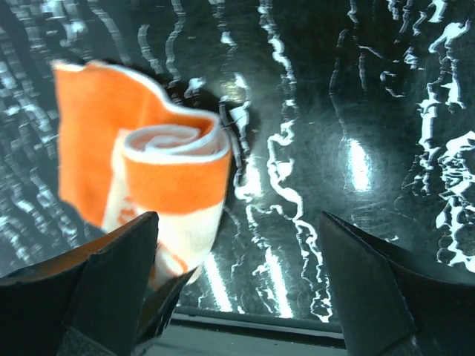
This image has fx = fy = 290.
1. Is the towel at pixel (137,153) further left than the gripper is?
yes
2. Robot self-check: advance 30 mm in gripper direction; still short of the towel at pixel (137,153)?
yes
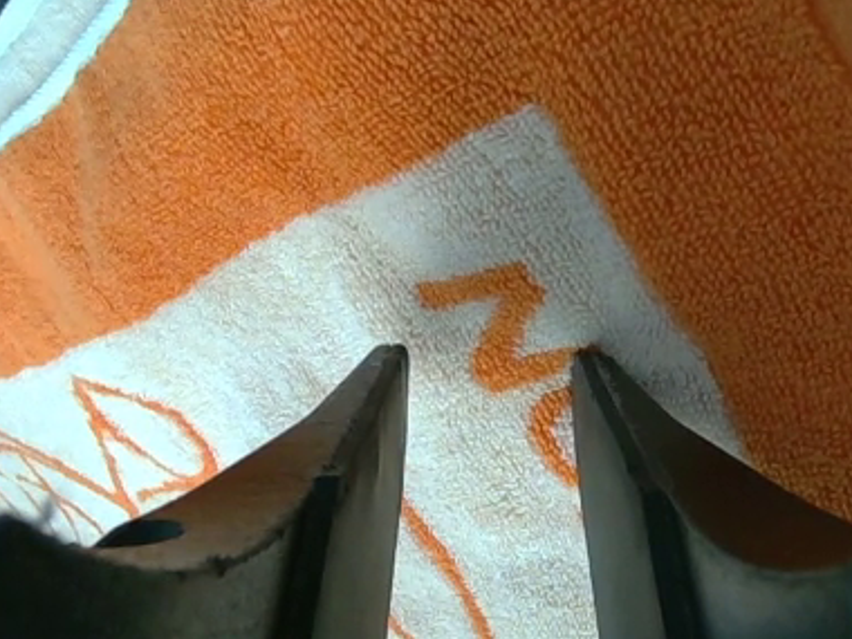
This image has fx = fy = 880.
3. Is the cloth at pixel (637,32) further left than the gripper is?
no
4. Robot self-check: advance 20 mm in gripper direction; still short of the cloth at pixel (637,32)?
no
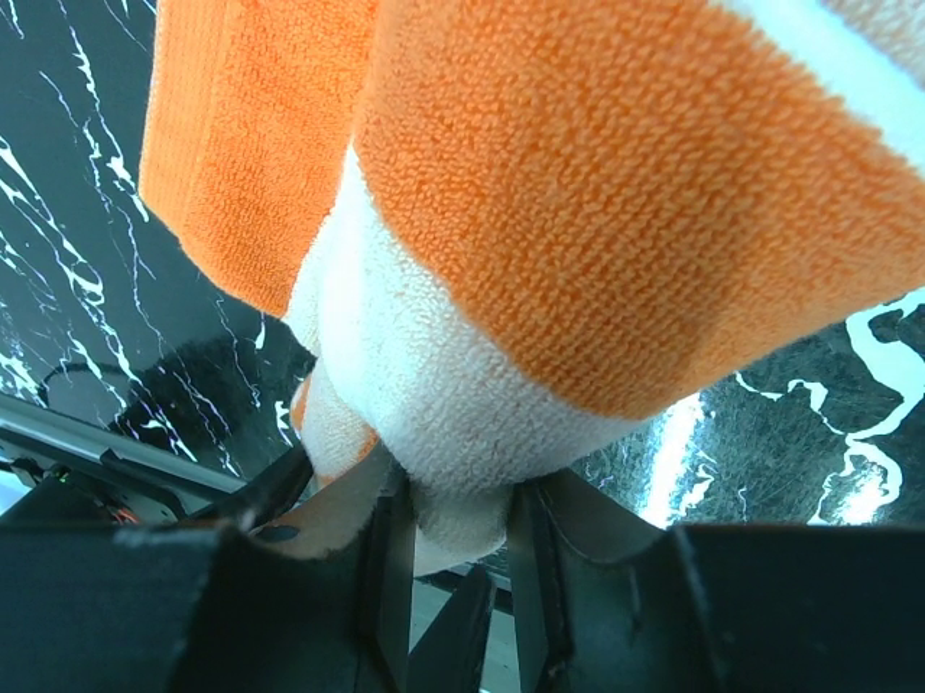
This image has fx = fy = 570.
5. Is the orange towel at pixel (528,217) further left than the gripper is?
no
